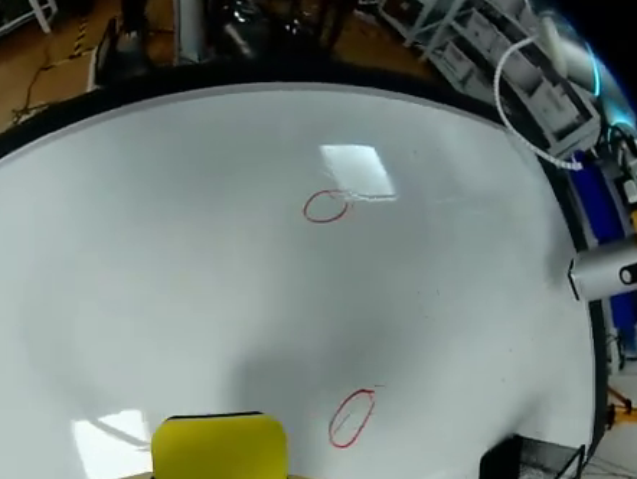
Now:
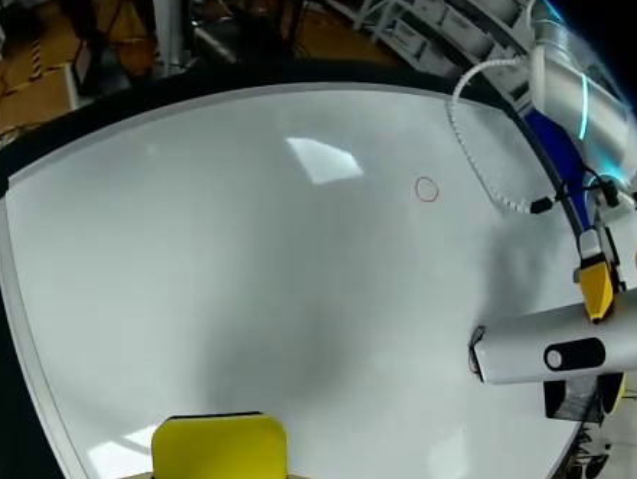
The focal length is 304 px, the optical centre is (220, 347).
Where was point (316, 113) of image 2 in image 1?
[206, 121]
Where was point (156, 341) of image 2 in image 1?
out of view
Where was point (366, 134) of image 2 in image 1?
[262, 141]
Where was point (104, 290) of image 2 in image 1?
out of view
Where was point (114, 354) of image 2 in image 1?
out of view
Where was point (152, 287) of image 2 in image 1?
[3, 300]
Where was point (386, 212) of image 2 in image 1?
[243, 234]
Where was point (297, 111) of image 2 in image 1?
[183, 121]
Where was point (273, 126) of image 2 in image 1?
[146, 141]
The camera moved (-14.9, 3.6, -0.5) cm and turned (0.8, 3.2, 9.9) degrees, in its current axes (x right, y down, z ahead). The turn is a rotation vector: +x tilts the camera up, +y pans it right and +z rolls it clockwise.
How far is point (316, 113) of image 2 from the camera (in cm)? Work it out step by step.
Match in image 1: (206, 121)
Lens distortion: too large to triangulate
Estimated depth ≈ 21.6 cm
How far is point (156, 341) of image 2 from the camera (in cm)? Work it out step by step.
Match in image 1: out of view, so can't triangulate
Estimated depth ≈ 19.5 cm
